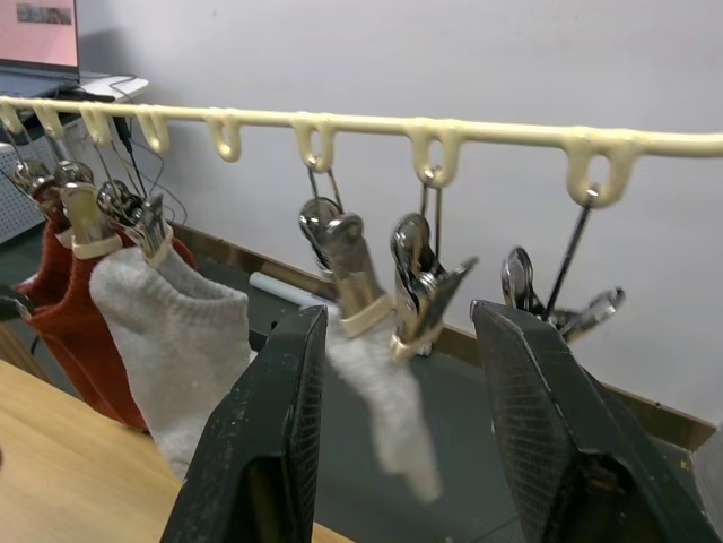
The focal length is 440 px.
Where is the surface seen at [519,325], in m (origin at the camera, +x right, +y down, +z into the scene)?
(0.030, 0.010, 0.082)

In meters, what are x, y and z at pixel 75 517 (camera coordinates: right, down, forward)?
(-0.191, 0.167, 0.298)

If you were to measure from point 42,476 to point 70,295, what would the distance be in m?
0.17

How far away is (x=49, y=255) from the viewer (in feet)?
0.86

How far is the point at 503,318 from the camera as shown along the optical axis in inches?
3.43

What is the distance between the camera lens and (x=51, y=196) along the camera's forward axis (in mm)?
228

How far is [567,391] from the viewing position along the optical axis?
0.07 meters

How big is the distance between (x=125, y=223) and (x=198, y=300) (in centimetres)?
5.4

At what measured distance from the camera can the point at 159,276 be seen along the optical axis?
0.23 m

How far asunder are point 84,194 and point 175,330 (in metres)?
0.08

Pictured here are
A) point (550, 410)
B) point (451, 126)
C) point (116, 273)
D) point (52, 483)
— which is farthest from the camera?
point (52, 483)

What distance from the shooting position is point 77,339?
0.28 meters

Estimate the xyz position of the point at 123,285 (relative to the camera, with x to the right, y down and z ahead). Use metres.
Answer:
(-0.121, 0.008, 0.228)

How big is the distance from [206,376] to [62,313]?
0.303 ft

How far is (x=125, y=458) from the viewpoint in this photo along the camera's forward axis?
1.093 ft

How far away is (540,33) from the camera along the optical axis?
69.6cm

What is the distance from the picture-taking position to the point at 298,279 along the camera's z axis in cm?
134.1

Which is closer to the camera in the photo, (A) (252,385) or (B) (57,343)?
(A) (252,385)

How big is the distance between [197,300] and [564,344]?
0.21 m

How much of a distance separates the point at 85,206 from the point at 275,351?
0.648 ft

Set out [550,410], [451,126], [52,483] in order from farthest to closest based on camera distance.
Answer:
[52,483] > [451,126] > [550,410]

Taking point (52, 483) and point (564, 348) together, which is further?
point (52, 483)

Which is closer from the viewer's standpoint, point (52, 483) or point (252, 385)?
point (252, 385)
